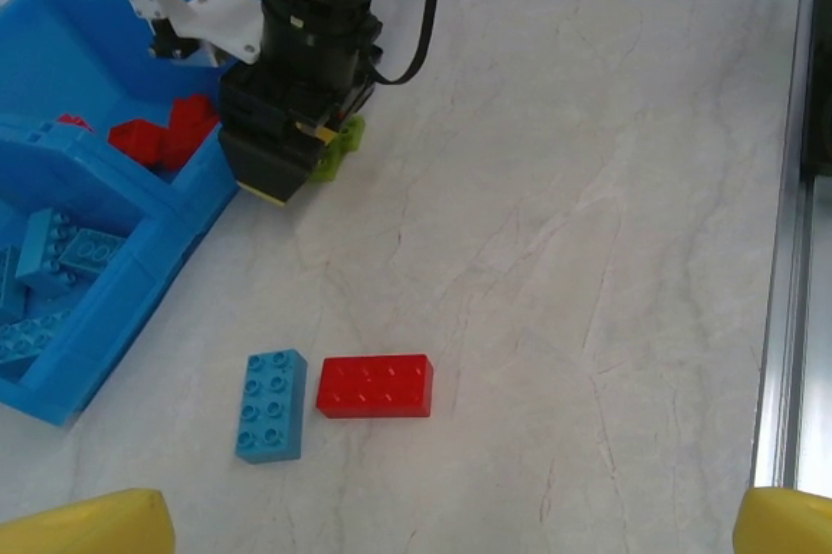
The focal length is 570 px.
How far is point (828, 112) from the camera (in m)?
0.358
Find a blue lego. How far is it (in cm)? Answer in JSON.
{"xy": [275, 376], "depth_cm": 33.5}
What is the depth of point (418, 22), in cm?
52.8
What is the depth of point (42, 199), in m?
0.432
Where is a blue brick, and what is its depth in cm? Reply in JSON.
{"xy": [48, 235], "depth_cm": 42.4}
